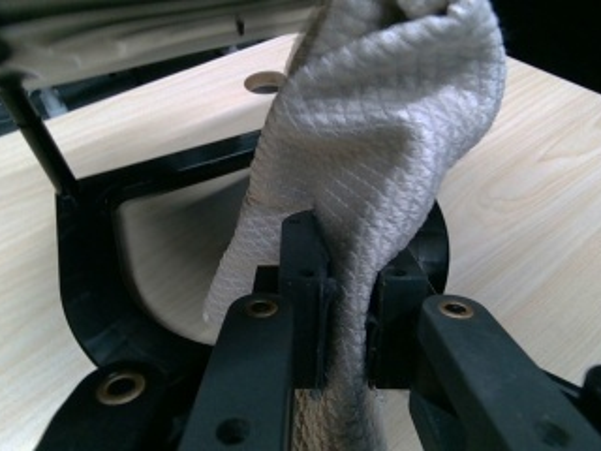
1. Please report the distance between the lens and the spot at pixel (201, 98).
Approx. 429 millimetres.
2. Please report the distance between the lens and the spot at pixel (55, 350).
Approx. 242 millimetres.
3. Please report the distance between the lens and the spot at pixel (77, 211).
Approx. 305 millimetres.
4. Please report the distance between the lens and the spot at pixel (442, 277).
Approx. 266 millimetres.
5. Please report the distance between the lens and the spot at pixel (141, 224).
Approx. 306 millimetres.
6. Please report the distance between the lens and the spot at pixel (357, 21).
Approx. 88 millimetres.
